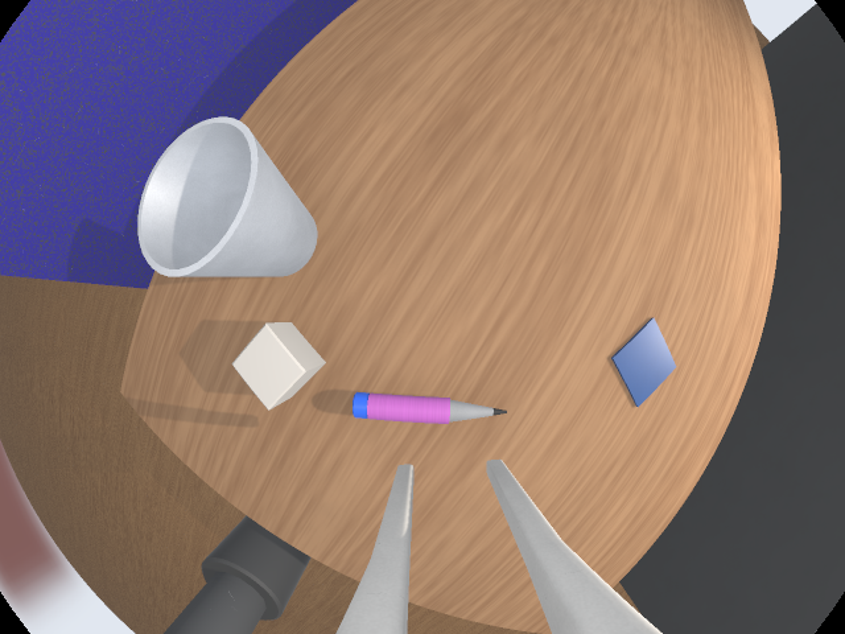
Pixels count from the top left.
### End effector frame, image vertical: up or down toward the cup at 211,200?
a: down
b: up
b

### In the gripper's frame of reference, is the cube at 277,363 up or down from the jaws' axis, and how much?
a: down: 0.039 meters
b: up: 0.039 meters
b

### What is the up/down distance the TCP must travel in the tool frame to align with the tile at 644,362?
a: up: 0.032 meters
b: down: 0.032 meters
a

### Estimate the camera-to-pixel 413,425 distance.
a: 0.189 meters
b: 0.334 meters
a

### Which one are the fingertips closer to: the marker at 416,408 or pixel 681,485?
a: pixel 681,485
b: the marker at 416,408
b

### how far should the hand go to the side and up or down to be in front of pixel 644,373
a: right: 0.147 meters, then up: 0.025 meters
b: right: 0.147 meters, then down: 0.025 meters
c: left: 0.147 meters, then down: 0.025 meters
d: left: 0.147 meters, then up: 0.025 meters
a

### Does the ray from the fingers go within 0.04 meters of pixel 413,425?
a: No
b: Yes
b

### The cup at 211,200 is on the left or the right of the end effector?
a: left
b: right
a

